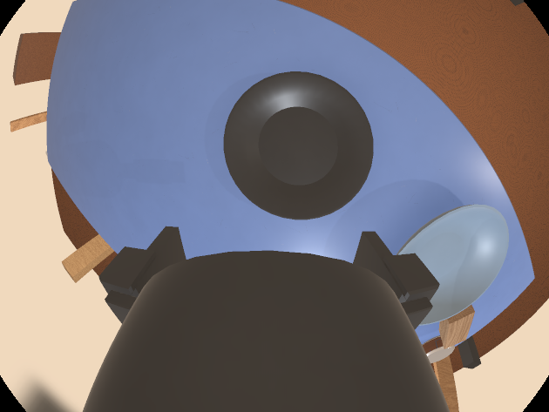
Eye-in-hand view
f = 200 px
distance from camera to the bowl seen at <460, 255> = 18.0 cm.
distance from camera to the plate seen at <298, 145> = 18.7 cm.
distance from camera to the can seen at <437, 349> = 22.9 cm.
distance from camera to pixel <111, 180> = 29.1 cm.
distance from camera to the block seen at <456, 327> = 17.9 cm.
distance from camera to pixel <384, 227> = 20.1 cm.
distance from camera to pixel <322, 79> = 14.1 cm.
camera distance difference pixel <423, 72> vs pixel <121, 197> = 39.1 cm.
